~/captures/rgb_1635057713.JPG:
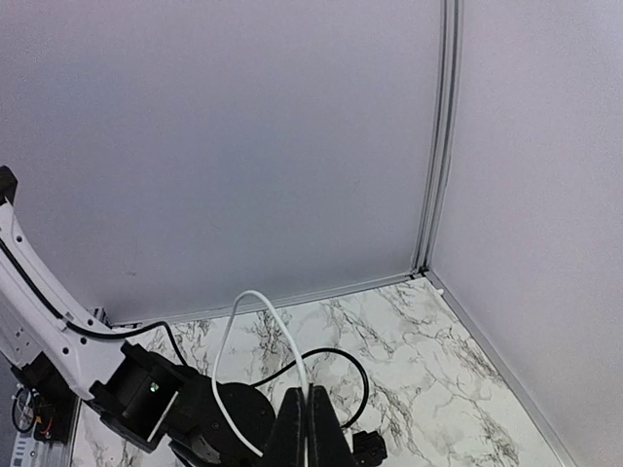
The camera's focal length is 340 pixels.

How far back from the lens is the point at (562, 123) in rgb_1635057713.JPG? 337 millimetres.
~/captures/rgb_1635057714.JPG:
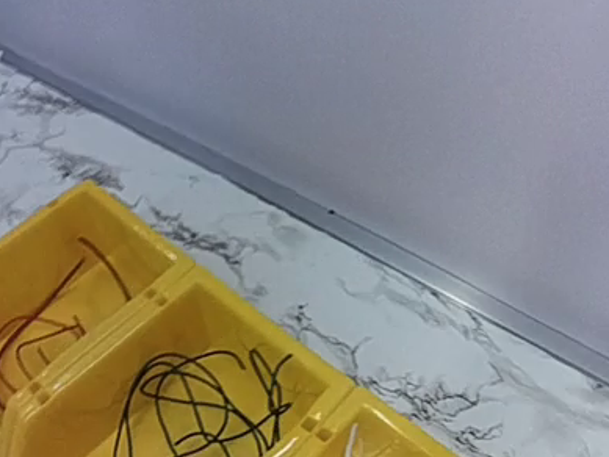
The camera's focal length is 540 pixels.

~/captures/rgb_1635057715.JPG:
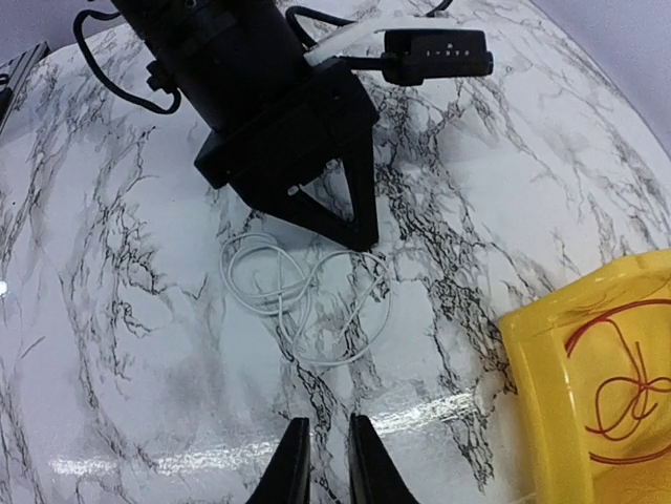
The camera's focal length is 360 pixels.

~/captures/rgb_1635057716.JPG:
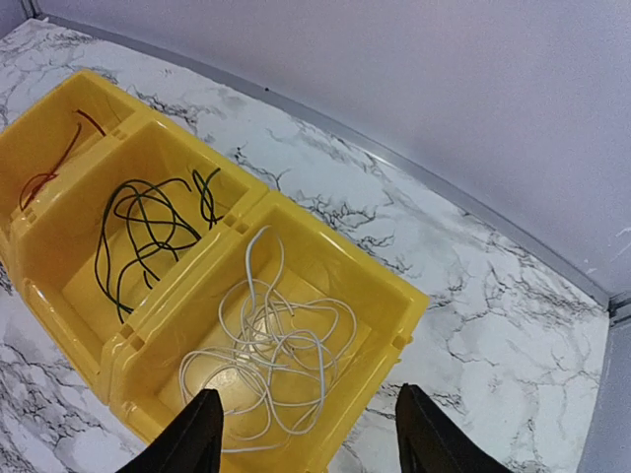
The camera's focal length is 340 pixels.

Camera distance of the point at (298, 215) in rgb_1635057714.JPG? 464 millimetres.
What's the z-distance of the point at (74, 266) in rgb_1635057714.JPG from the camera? 387 millimetres.
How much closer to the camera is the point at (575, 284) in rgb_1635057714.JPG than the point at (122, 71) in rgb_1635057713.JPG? 60 millimetres.
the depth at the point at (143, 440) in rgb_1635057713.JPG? 219 millimetres.
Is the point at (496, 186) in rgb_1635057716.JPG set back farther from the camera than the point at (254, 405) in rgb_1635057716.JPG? Yes.
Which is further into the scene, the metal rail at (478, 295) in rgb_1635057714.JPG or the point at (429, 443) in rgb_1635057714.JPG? The metal rail at (478, 295) in rgb_1635057714.JPG.
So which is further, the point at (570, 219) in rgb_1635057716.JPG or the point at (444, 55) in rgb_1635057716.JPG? The point at (570, 219) in rgb_1635057716.JPG.
